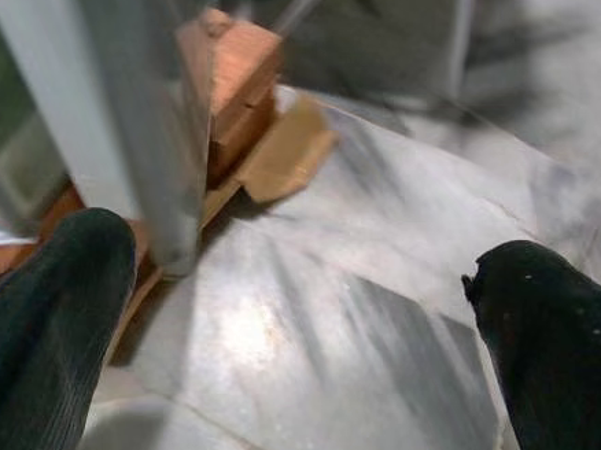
[request] Pixel (213, 287) and pixel (443, 85): which one is nearer to the camera?
a. pixel (213, 287) b. pixel (443, 85)
[reply] a.
[request] What depth would a depth sensor at the camera report for pixel (213, 416)?
a. 2.760 m b. 1.461 m c. 0.773 m
[reply] c.
[request] Depth of pixel (464, 239) from the viewer?
a. 0.943 m b. 0.198 m c. 0.432 m d. 2.061 m
[reply] a.
